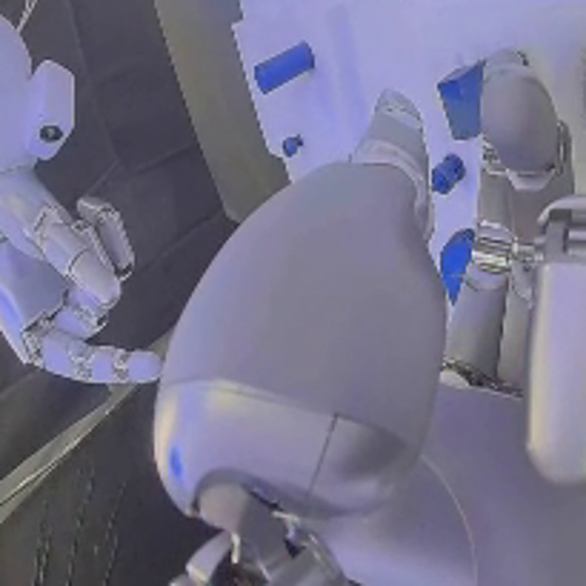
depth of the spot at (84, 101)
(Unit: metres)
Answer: approximately 1.001 metres
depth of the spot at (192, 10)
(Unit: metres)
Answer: approximately 0.426 metres
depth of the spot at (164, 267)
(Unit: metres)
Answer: approximately 1.329 metres
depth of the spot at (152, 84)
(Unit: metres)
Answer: approximately 1.064 metres
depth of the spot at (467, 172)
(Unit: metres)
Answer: approximately 0.181 metres
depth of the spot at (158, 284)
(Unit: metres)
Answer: approximately 1.334 metres
